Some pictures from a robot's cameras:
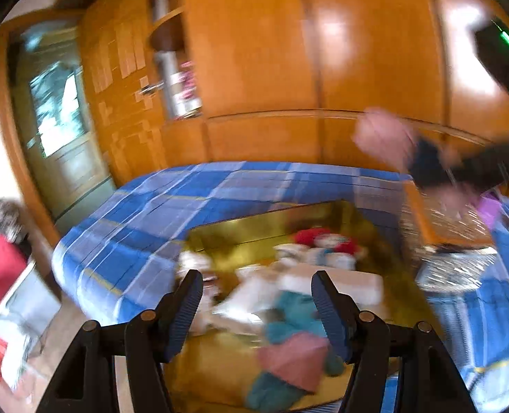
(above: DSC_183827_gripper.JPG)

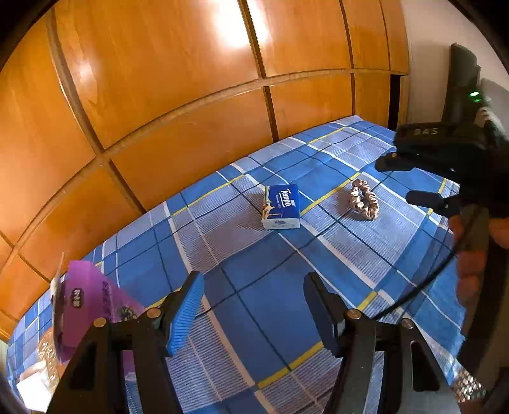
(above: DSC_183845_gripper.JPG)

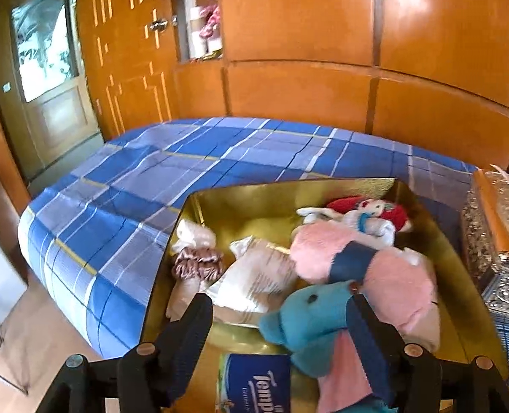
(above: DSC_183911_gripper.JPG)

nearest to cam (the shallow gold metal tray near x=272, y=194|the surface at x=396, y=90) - The shallow gold metal tray near x=272, y=194
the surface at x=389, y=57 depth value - 16.8 inches
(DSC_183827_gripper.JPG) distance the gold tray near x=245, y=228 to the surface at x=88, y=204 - 124.3 inches
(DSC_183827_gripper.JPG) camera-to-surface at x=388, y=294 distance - 8.7 inches
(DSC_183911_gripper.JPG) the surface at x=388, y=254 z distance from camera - 6.9 inches
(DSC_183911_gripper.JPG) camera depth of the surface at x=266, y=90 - 24.2 inches
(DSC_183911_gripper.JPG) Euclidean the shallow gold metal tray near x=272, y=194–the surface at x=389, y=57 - 16.2 inches
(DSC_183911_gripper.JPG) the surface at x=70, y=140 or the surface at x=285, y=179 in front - The surface at x=285, y=179
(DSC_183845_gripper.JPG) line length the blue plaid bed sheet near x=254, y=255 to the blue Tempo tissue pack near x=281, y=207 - 3.0 inches
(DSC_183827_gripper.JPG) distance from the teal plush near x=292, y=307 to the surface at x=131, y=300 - 10.0 inches
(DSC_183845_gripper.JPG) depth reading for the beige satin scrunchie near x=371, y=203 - 10.3 inches
